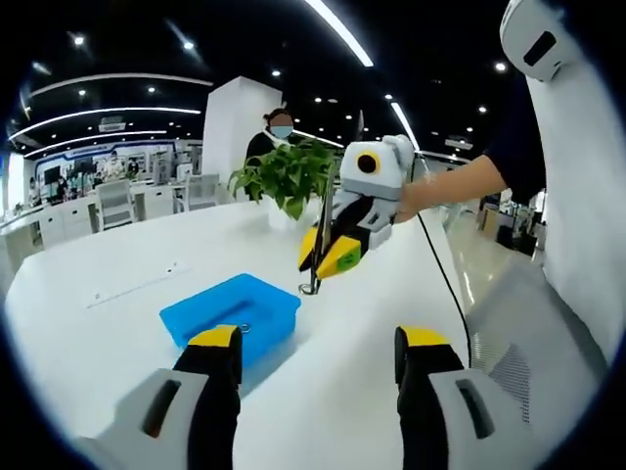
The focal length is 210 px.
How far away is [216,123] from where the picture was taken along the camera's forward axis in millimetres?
2886

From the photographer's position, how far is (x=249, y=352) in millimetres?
204

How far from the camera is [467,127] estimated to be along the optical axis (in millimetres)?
3550

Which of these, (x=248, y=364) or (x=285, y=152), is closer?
(x=248, y=364)

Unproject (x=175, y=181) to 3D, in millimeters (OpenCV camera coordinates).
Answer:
(-2190, -832, 2579)

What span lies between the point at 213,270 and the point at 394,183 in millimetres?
404

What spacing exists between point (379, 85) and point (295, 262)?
12.984ft

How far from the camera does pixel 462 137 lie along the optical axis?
4.102 m

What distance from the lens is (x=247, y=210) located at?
1.062m

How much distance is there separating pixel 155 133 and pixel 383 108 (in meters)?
6.310

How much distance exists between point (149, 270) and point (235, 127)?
3.089 metres

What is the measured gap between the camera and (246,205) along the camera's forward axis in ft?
3.917

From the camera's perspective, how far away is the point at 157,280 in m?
0.337

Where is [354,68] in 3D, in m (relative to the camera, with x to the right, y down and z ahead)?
(0.620, -2.763, 2.547)

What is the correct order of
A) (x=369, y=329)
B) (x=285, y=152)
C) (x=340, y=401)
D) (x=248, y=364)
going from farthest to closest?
(x=285, y=152) → (x=369, y=329) → (x=248, y=364) → (x=340, y=401)

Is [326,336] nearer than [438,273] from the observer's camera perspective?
Yes

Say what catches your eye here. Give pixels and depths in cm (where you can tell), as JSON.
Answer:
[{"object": "container", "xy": [210, 313], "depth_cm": 27.0}, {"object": "white table", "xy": [118, 265]}, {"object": "thin tweezers", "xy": [320, 236], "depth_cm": 18.0}]

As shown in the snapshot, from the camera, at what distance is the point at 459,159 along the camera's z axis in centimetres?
448.9
